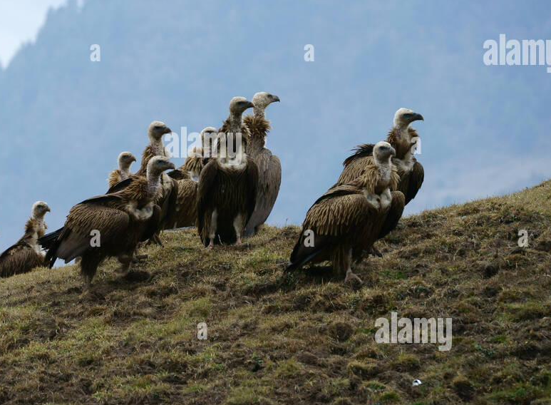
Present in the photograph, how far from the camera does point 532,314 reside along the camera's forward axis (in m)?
11.3

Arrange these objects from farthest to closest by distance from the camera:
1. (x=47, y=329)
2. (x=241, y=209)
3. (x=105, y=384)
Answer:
1. (x=241, y=209)
2. (x=47, y=329)
3. (x=105, y=384)

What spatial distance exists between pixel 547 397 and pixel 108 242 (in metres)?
7.03

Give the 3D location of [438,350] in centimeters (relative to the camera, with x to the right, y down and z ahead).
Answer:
(199, 182, 1087)

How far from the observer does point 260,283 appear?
1352 cm

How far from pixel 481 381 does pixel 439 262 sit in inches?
143

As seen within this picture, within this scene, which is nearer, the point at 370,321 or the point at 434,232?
the point at 370,321

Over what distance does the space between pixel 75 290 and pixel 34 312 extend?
1060mm

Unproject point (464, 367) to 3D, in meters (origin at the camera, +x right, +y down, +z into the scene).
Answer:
(2.20, 1.93, 10.37)

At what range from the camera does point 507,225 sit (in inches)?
576

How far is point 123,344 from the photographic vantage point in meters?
12.0

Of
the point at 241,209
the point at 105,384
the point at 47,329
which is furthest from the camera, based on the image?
the point at 241,209

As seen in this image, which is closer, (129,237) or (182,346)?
(182,346)

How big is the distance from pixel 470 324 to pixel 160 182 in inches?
215

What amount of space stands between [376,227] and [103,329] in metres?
4.26

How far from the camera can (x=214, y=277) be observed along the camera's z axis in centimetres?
1428

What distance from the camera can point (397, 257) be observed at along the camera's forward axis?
14.0 meters

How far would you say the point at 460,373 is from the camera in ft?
33.5

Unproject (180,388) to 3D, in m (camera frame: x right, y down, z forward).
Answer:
(-1.17, 2.30, 10.63)

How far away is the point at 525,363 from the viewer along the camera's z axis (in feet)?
33.7

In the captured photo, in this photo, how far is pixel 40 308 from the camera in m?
13.9

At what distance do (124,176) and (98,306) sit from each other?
16.1 feet

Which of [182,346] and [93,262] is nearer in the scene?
[182,346]
